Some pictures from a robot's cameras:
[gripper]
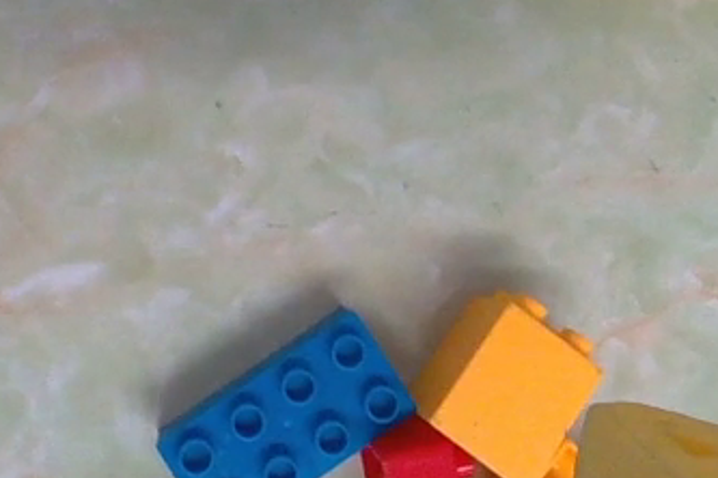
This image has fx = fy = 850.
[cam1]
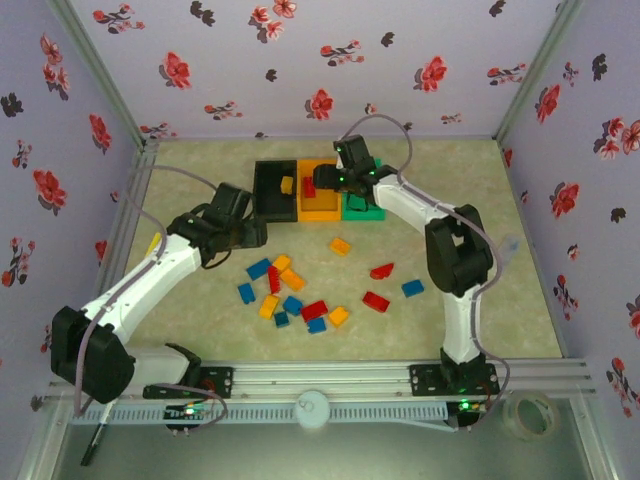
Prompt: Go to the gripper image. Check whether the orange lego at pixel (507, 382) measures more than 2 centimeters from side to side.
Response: Yes

